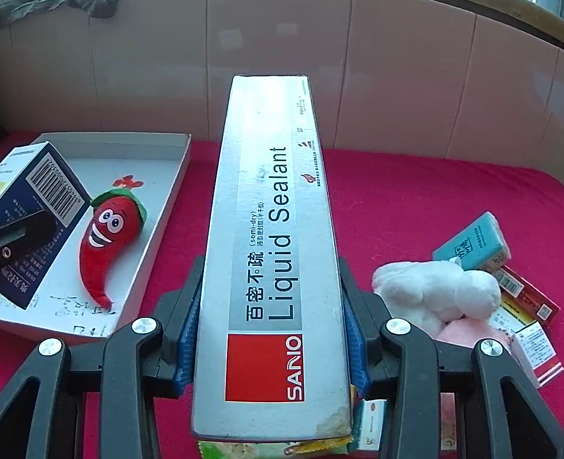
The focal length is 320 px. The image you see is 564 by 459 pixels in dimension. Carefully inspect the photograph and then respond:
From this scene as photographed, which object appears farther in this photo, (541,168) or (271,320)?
(541,168)

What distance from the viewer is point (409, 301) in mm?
197

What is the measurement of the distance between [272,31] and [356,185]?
237 millimetres

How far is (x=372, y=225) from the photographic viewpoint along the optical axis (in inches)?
13.80

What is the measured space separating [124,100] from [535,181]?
2.370ft

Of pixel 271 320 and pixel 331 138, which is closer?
pixel 271 320

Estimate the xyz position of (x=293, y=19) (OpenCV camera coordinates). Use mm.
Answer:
(17, -276, 366)

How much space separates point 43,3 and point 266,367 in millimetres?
597

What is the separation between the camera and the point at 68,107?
1.465ft

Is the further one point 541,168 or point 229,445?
point 541,168

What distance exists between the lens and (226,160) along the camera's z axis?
126 mm

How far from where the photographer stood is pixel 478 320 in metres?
0.17

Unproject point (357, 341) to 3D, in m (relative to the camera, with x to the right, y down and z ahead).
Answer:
(0.020, 0.030, 0.080)

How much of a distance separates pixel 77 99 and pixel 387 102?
50.9 centimetres

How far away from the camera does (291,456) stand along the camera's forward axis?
162mm

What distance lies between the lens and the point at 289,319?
0.298 feet

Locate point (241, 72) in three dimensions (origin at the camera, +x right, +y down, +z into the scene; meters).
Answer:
(-0.057, -0.220, 0.416)

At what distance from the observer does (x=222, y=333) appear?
8.8cm

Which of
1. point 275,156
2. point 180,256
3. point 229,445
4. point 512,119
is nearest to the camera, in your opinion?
point 275,156

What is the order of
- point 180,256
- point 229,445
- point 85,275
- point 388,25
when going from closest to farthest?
point 229,445 → point 85,275 → point 180,256 → point 388,25

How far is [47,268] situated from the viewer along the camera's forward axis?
141 millimetres

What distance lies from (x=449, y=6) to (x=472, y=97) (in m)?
0.15

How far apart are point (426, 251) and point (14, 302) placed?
350mm
